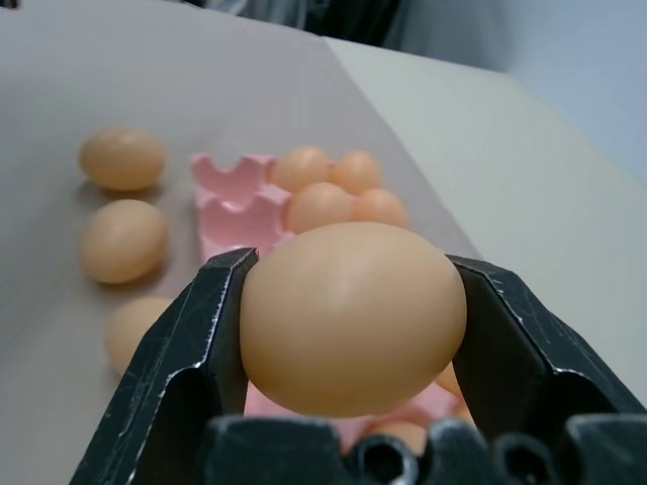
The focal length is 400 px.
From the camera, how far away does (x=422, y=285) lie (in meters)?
0.08

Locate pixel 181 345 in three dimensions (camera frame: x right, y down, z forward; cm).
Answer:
(-2.2, 1.7, 6.3)

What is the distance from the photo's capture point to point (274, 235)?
23.4 cm

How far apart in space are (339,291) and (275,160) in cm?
20.9

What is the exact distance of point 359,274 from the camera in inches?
2.99

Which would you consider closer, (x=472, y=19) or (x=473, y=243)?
(x=473, y=243)

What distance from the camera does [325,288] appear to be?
0.247 ft

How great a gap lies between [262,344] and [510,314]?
0.148ft

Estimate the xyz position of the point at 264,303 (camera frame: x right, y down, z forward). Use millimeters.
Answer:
(-10, 12, 78)

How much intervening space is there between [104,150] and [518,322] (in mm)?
246

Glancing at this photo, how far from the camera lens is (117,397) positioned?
0.191 ft

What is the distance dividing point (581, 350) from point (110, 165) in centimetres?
25.4

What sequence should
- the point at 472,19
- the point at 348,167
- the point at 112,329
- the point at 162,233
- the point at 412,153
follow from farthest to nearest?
the point at 472,19 → the point at 412,153 → the point at 348,167 → the point at 162,233 → the point at 112,329

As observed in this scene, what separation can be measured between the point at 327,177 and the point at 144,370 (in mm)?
226

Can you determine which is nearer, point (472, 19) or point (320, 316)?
point (320, 316)

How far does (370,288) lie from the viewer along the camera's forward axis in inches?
2.94

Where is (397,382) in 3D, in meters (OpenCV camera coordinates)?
(0.015, 0.027, 0.076)

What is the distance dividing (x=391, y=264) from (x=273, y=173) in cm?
19.8

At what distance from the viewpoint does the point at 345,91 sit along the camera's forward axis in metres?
0.48

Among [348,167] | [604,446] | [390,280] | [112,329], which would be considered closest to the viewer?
[604,446]

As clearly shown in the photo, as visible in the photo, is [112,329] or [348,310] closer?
[348,310]

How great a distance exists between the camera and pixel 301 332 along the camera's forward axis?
7.3cm

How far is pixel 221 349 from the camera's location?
66 millimetres
